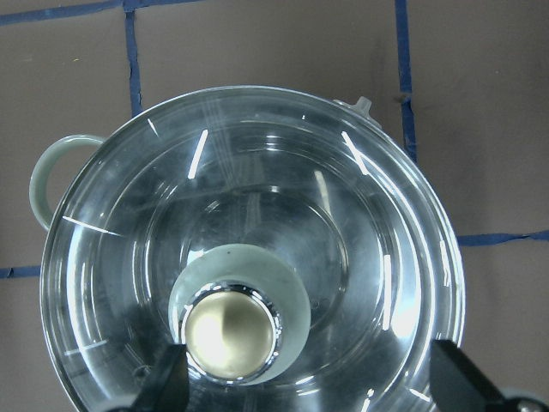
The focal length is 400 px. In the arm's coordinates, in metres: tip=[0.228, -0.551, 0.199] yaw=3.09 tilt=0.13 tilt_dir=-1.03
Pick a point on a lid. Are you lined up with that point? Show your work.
Lid: at (283, 172)
Where the gripper would land: (306, 331)
Offset right in the image ≈ -0.015 m
Offset up in the image ≈ 0.085 m
Image right, in the arm's axes = (cos(yaw), sin(yaw)) = (cos(3.09), sin(3.09)) = (-0.999, 0.052)
Image up, in the arm's axes = (-sin(yaw), cos(yaw)) = (-0.052, -0.999)
Move = offset right × image right + offset up × image up = -0.015 × (-0.999, 0.052) + 0.085 × (-0.052, -0.999) = (0.011, -0.086) m
Target = tip + move = (0.228, -0.551) + (0.011, -0.086) = (0.239, -0.637) m
Length of the move = √(0.011² + (-0.086)²) = 0.087 m
Lined up (within 0.02 m)? 0.087 ≥ 0.02, so no
